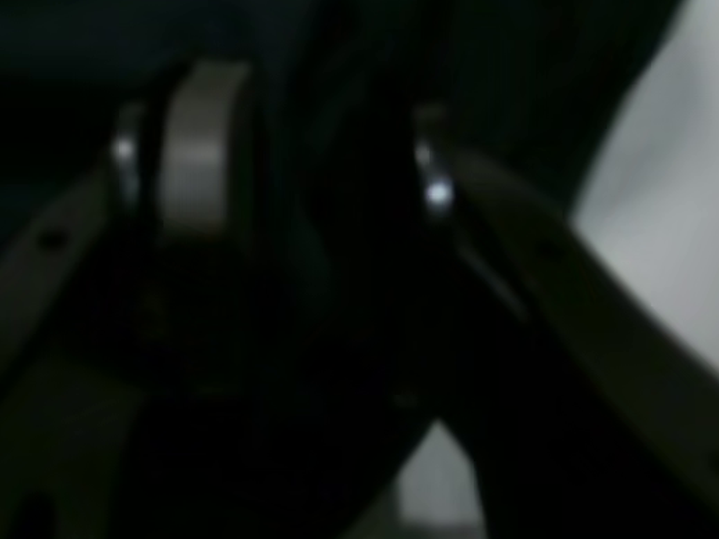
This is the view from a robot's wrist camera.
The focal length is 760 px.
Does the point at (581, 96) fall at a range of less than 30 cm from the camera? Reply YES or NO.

YES

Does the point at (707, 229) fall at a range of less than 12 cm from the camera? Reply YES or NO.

NO

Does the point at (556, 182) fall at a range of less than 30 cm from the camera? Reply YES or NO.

YES

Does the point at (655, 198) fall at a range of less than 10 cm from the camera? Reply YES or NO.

NO

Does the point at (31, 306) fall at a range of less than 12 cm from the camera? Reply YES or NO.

YES

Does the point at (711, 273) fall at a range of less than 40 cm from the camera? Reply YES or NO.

YES

